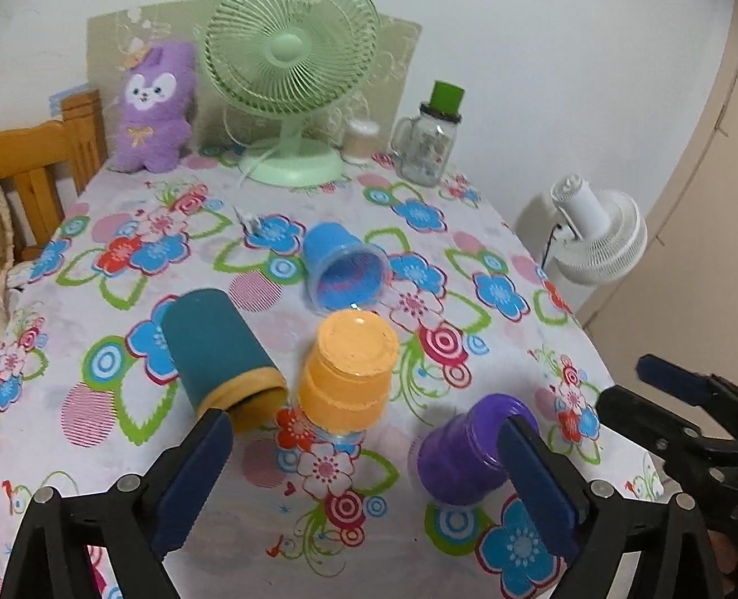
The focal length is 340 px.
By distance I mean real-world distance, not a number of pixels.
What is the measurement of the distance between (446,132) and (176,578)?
2.120 ft

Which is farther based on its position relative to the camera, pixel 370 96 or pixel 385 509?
pixel 370 96

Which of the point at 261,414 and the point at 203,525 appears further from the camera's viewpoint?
the point at 261,414

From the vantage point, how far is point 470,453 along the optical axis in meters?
0.185

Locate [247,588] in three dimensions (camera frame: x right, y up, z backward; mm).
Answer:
(-77, -184, -151)

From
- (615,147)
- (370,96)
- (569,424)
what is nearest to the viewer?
(569,424)

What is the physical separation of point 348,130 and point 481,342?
42.9cm

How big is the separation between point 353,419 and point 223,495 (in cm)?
10.8

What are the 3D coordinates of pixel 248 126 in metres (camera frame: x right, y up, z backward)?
(-0.222, 0.326, -0.552)

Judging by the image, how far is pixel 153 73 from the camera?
36.9 cm

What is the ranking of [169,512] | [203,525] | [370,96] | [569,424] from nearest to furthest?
1. [169,512]
2. [203,525]
3. [569,424]
4. [370,96]

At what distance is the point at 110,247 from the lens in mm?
324

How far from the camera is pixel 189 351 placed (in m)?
0.211

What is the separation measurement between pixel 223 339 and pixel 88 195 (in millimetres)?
420

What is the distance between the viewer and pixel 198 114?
19.69 inches

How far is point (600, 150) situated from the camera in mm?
761

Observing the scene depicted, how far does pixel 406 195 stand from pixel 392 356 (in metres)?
0.393

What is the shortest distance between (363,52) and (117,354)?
419mm

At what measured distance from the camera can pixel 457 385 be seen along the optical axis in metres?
0.303

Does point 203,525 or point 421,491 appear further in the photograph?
point 421,491

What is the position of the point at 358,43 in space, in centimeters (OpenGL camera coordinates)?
(-1.0, 30.5, -32.4)

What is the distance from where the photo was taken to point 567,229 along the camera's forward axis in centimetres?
74.2

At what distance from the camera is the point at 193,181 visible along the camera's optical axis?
1.472 feet
